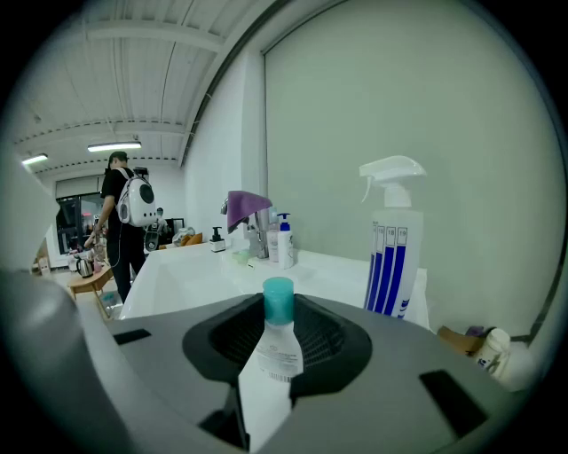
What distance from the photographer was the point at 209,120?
4.085ft

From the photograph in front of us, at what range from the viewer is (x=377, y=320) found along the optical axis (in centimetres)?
5.5

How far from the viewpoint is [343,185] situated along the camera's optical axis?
1.676 feet

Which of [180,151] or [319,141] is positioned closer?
[319,141]

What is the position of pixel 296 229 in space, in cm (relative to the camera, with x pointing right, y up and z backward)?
(8.2, 0.0, -71.9)

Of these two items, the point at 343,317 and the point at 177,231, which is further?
the point at 177,231

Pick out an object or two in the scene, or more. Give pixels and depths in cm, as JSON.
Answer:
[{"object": "teal cap", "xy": [279, 301], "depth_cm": 9.6}, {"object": "purple cloth", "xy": [242, 206], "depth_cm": 45.8}]

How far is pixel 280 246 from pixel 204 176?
146.8 centimetres

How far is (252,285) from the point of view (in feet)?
1.496

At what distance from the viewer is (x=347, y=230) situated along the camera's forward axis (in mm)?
525

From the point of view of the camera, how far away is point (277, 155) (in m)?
0.754

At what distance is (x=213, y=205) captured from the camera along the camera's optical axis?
1143mm

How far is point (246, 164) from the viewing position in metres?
0.746

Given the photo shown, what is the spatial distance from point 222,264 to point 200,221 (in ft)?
4.378

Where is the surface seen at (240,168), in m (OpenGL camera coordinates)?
(-0.237, 0.359, -0.729)

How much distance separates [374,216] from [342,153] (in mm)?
483

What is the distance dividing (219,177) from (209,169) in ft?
1.144

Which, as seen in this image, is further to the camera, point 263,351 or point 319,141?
point 319,141
